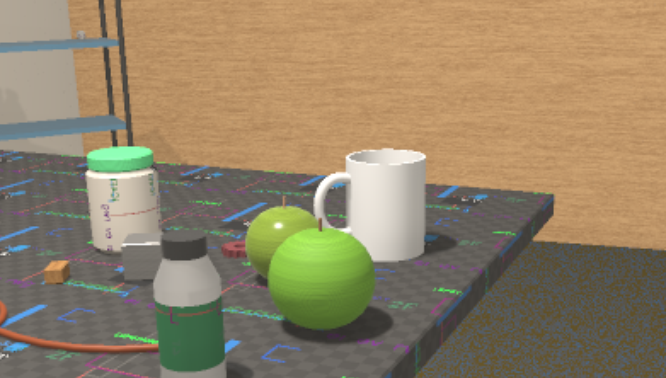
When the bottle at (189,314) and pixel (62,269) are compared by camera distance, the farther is pixel (62,269).
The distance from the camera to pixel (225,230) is 946 millimetres.
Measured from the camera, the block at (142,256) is 777 millimetres away.
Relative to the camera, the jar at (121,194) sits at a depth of 845 millimetres.
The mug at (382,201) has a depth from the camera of 814 millimetres.
